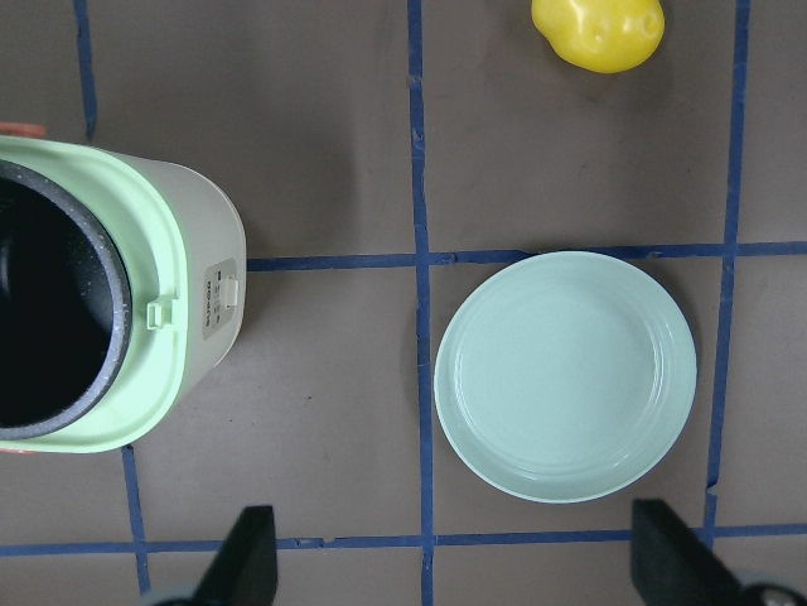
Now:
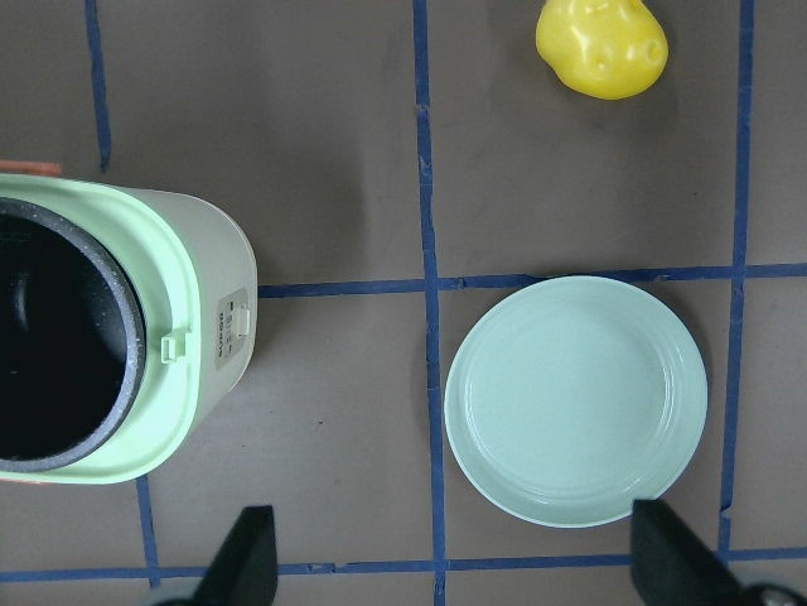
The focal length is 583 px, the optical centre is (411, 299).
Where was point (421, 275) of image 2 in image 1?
[412, 250]
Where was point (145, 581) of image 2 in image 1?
[132, 556]
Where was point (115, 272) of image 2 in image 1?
[101, 235]
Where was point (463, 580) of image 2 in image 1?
[450, 555]
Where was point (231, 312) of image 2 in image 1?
[219, 282]
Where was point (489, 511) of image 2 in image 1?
[478, 487]
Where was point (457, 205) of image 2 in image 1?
[449, 179]
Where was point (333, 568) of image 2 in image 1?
[321, 543]
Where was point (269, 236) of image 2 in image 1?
[258, 209]
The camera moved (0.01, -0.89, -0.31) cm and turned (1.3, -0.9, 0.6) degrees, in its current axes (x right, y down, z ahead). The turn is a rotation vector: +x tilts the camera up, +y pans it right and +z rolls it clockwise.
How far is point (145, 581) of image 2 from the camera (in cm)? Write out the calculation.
In image 1: (132, 556)
Lens distortion: small
Corrected for the turn = (132, 556) rotated by (-1.3, 0.9, -0.6) degrees = (143, 573)
Shift in y = 573 - 581 = -8 px, too small to triangulate
Estimated depth ≈ 50.4 cm
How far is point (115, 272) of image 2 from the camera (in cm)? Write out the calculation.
In image 1: (101, 235)
Lens distortion: small
Corrected for the turn = (101, 235) rotated by (-1.3, 0.9, -0.6) degrees = (113, 252)
Shift in y = 252 - 272 = -20 px
Pixels from centre = 252 - 299 = -47 px
Depth = (focal length × move down - pixels from centre × move ahead) / shift = (583 × (-0.89) - (-47) × (-0.31)) / (-20) = (-518.87 - 14.57) / (-20) = -533.44 / (-20) = 26.7 cm
